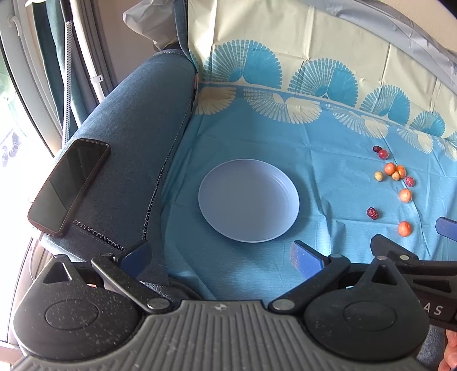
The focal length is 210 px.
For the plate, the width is eight inches.
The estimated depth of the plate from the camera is sixteen inches.
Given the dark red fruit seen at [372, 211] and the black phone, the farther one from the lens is the dark red fruit.
